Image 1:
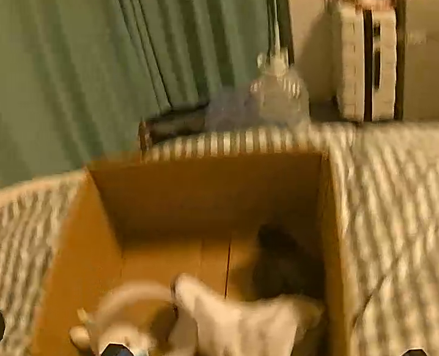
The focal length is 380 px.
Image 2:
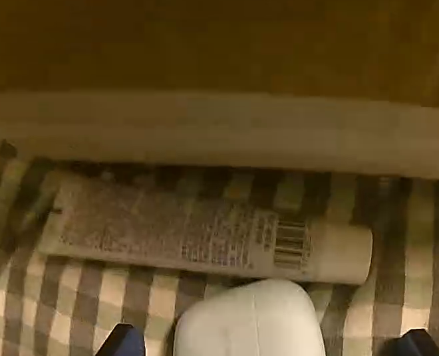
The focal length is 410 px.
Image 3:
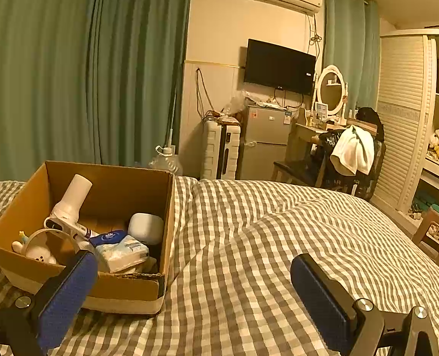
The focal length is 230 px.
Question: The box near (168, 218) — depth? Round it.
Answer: Approximately 28 centimeters.

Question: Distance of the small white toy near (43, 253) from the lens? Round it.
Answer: Approximately 24 centimeters.

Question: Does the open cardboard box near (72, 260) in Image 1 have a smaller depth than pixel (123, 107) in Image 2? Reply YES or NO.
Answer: NO.

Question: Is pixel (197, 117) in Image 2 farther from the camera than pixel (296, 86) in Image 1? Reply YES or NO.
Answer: NO.

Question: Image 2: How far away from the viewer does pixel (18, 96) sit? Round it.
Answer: Approximately 8 centimeters.

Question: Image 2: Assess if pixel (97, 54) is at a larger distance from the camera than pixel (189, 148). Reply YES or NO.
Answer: NO.

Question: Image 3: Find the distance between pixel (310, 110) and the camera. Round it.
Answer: Approximately 224 centimeters.

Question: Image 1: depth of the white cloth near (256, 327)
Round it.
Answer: Approximately 26 centimeters.

